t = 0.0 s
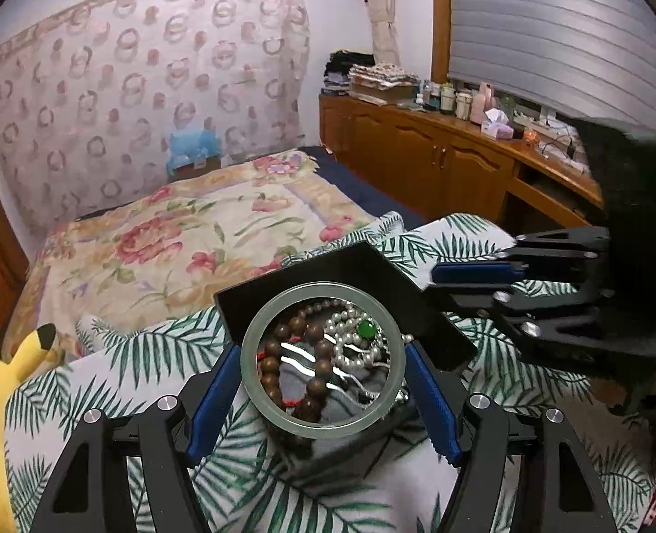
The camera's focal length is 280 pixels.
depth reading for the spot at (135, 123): 128.4 centimeters
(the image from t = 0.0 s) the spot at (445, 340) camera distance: 17.5 centimeters
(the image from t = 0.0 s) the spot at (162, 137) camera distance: 144.9 centimeters
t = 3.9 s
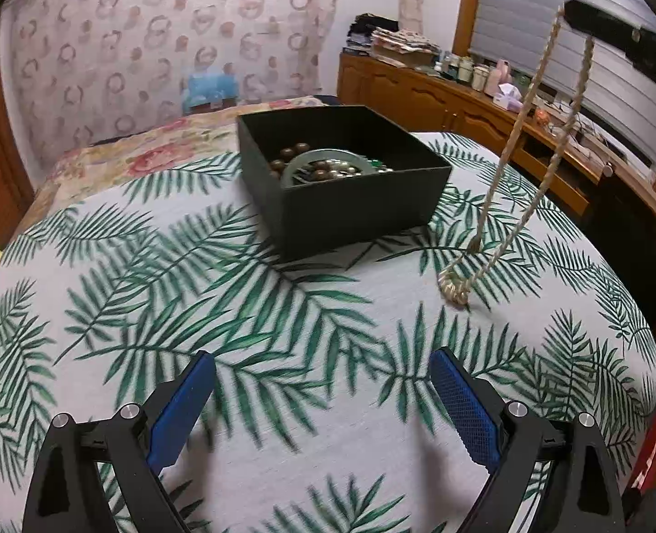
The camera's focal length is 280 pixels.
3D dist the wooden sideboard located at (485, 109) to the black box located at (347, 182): 128.6 centimeters
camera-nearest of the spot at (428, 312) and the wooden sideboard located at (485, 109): the spot at (428, 312)
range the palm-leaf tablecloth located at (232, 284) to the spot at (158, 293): 5.0 centimeters
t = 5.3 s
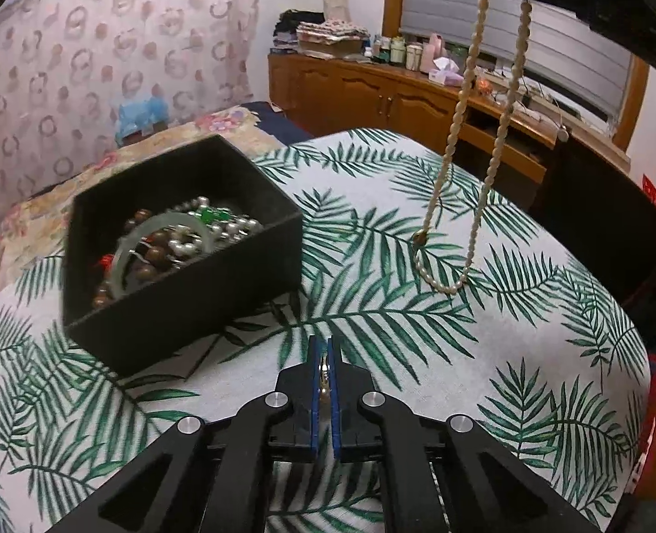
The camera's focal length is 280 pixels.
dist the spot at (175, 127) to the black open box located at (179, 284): 132.3 centimeters
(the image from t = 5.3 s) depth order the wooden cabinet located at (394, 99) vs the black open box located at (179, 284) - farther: the wooden cabinet
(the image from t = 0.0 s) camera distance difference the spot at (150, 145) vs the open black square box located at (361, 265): 119.5 centimeters
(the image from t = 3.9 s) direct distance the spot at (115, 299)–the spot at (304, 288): 12.7 centimeters
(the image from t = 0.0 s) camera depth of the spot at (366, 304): 13.0 centimeters
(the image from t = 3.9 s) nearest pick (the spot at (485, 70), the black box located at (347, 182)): the black box located at (347, 182)
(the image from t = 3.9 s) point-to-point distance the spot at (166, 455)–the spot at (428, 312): 15.5 centimeters
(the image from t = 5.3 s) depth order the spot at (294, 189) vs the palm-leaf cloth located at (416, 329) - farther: the spot at (294, 189)
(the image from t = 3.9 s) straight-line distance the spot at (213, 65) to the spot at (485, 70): 167.1 centimeters
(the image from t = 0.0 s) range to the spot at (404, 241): 32.1 centimeters
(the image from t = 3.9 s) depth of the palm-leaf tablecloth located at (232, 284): 16.4 centimeters
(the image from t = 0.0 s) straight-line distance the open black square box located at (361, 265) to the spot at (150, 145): 184.9 centimeters
